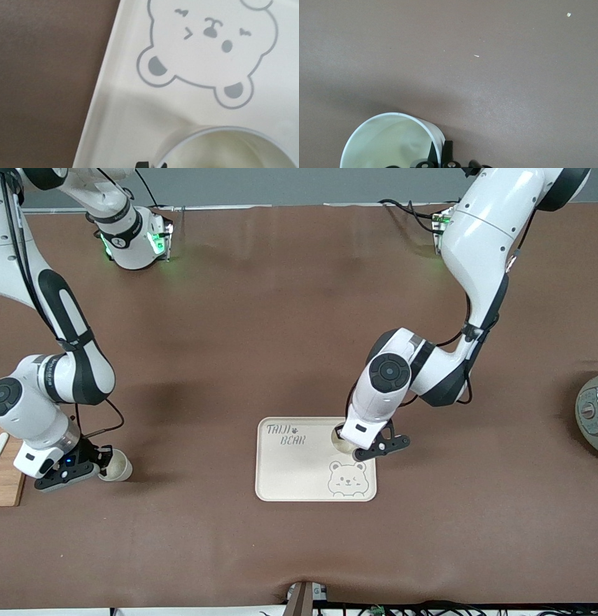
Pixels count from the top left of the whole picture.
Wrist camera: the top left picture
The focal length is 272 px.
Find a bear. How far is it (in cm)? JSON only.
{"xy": [207, 41], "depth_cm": 20.7}
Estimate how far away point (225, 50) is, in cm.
20.8
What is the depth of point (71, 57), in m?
0.20
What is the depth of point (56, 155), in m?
0.21
